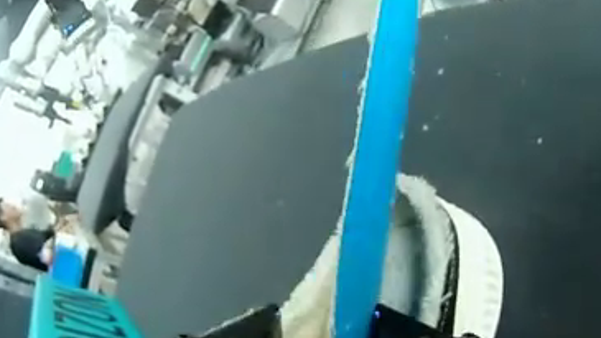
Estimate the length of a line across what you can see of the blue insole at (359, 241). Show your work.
Actual size ~ 1.4 cm
Edge pixels: (340, 239), (388, 245)
Size in the image = sqrt((388 - 340)**2 + (245 - 239)**2) = 48 px
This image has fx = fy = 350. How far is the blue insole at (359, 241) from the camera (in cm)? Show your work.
Distance from the camera = focal length * actual size / size in the image = 350 * 1.4 / 48 = 10.2 cm
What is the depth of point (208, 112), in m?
0.488
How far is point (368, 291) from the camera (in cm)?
9.9
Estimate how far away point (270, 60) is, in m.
1.914
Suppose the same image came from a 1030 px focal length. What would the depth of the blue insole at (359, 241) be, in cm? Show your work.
Distance from the camera = focal length * actual size / size in the image = 1030 * 1.4 / 48 = 30.0 cm
